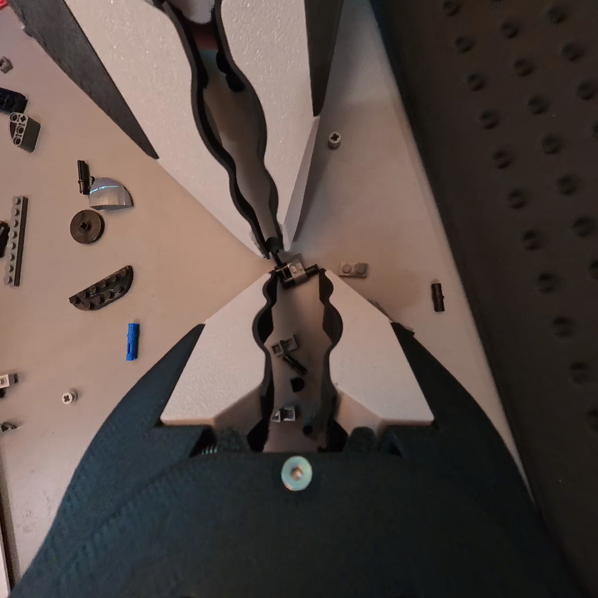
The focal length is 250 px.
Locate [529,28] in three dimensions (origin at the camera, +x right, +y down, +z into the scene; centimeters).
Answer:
(11.7, -13.7, 12.7)

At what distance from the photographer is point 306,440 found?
15.0cm

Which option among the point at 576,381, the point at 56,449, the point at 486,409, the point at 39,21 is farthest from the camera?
the point at 56,449

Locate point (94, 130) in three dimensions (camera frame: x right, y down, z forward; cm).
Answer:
(-14.5, -11.9, 17.8)

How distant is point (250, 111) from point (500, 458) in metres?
0.208

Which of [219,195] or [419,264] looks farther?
[419,264]

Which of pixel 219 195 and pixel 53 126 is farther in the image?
pixel 53 126

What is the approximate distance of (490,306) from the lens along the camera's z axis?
0.130m

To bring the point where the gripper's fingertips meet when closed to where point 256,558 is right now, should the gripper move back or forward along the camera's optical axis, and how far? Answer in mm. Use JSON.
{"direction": "back", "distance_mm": 112}

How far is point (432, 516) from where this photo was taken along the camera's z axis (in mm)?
44

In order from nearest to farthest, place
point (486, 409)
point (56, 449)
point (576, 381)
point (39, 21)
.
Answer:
point (39, 21) < point (576, 381) < point (486, 409) < point (56, 449)

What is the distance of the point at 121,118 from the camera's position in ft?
0.275

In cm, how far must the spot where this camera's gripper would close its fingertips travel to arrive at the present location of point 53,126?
21.1

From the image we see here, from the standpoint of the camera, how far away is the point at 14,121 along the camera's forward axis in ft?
0.579

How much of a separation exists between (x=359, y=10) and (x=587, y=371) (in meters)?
0.241

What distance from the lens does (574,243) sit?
119 mm

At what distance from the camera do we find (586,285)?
11.8cm

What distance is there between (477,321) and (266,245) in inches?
4.88

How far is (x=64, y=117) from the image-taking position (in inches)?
7.14

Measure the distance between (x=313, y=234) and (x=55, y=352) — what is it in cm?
19.2

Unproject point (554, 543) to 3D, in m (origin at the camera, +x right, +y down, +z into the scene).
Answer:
(0.128, 0.122, 0.125)

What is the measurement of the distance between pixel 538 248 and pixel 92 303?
0.261 metres

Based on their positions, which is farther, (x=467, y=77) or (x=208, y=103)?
(x=208, y=103)

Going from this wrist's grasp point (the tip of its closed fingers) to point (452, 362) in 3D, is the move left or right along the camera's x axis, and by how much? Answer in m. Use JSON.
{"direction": "right", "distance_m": 0.087}

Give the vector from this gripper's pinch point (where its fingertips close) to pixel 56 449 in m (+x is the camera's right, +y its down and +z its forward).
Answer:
(-0.162, 0.116, 0.016)

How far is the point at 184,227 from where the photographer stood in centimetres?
16.6

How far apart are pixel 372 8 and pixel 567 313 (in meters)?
0.210
